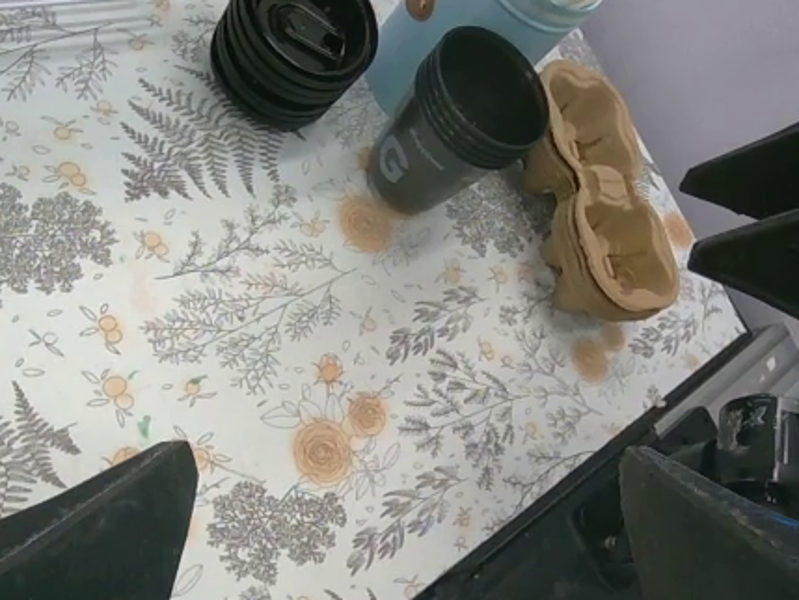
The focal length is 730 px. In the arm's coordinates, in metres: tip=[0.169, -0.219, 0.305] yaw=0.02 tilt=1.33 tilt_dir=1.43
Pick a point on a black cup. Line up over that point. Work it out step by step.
Black cup: at (423, 146)
Spot straight below the gripper: (105, 594)
Error right in the picture: about 0.133 m
Error up in the picture: about 0.278 m
Picture right, in the arm's axes = (cos(yaw), sin(yaw)) = (cos(0.02), sin(0.02)) = (1.000, 0.020)
Picture up, in the arm's axes = (-sin(yaw), cos(yaw)) = (-0.020, 1.000)
Move = error right * picture right + error up * picture up = 0.133 * (1.000, 0.020) + 0.278 * (-0.020, 1.000) = (0.127, 0.281) m
Goal = tip + move = (0.169, -0.219) + (0.127, 0.281) = (0.296, 0.062) m
Distance to move = sqrt(0.127^2 + 0.281^2) = 0.308 m
Already lined up (within 0.02 m)? 0.308 >= 0.02, so no
